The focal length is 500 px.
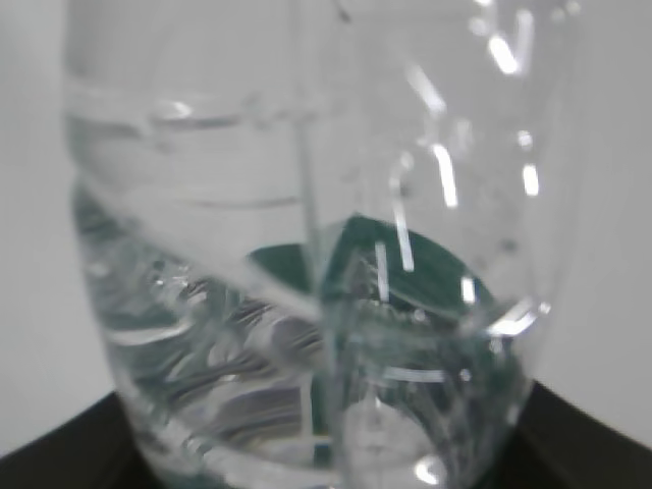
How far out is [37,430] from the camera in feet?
0.882

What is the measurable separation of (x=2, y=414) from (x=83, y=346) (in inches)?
2.82

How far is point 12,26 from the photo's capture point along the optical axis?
0.890 ft

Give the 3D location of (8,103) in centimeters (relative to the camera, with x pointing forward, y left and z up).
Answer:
(26.3, 16.7, 6.4)

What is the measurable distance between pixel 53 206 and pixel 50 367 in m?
0.093

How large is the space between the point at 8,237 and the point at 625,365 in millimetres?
336

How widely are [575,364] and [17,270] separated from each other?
0.306 metres

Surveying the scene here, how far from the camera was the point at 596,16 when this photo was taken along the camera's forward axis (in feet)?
1.000

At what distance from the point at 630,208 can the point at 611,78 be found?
77 mm

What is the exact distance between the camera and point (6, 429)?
0.810ft

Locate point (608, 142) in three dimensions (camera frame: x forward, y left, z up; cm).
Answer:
(29.2, -16.2, 4.8)

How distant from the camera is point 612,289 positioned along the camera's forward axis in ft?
0.938

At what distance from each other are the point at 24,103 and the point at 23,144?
0.023m

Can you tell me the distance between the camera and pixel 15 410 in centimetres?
25.4

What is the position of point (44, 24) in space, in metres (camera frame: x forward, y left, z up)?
(0.299, 0.169, 0.119)

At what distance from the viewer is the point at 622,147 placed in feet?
0.954

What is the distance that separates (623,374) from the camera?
0.280 m

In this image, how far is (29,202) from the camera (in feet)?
0.904
